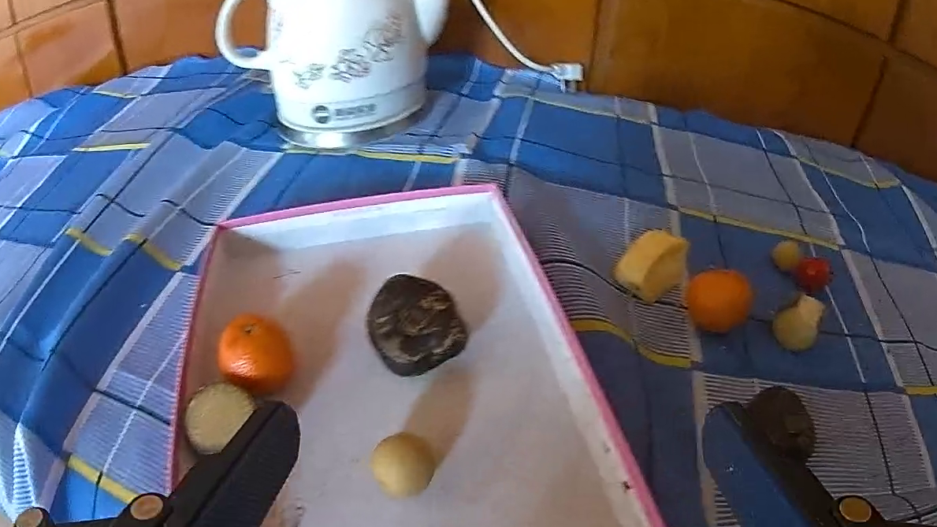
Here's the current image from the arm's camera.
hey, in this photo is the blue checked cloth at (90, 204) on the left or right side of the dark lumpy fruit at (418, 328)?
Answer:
left
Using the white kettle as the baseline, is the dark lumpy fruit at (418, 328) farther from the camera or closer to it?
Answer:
closer
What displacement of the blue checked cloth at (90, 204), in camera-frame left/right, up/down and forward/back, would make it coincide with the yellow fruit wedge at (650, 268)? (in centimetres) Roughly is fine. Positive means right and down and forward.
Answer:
[44, 5, -2]
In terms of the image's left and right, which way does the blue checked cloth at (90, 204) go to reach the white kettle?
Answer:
right
